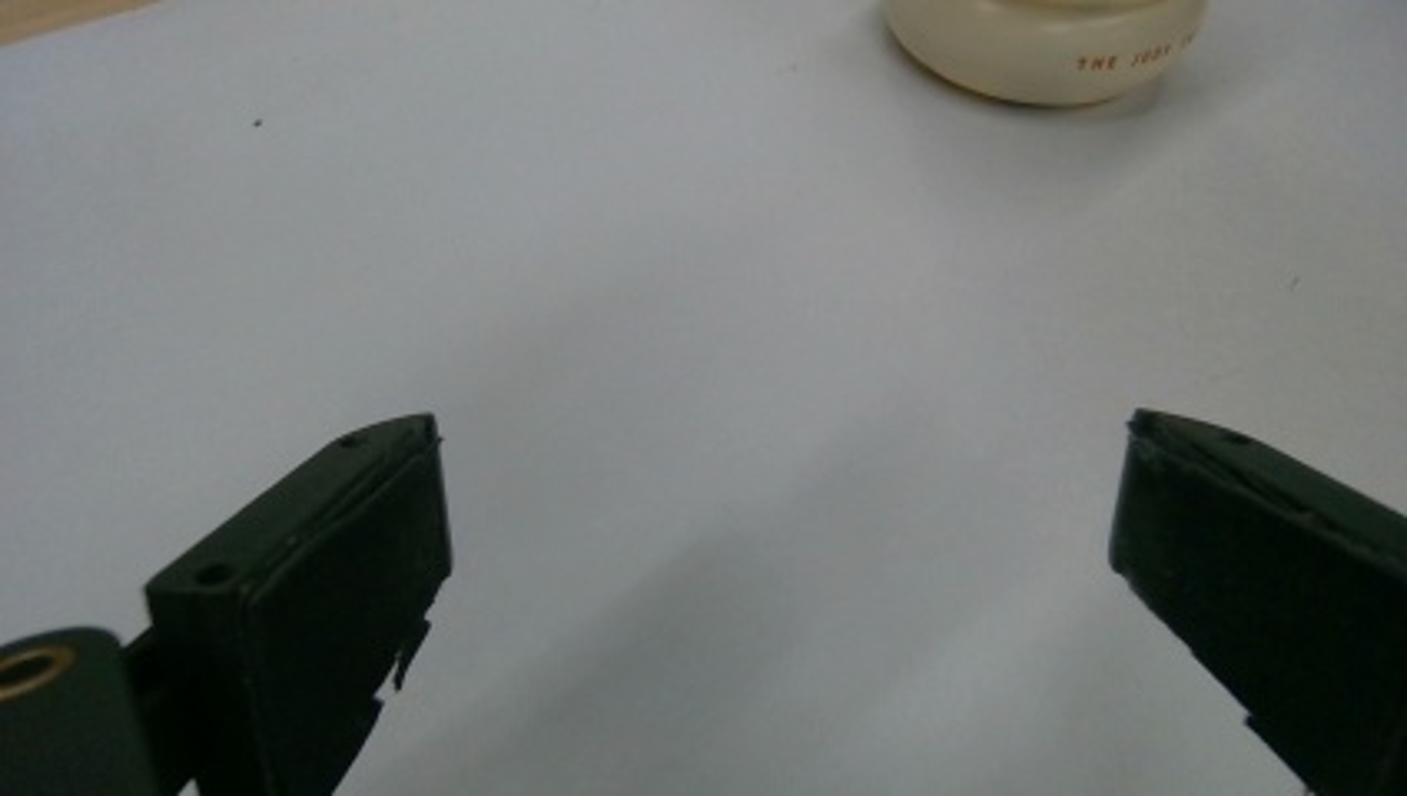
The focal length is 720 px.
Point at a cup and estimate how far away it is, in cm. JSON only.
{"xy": [1043, 51], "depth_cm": 20.9}
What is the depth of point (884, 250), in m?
0.198
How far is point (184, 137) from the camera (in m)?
0.227
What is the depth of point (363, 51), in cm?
25.2
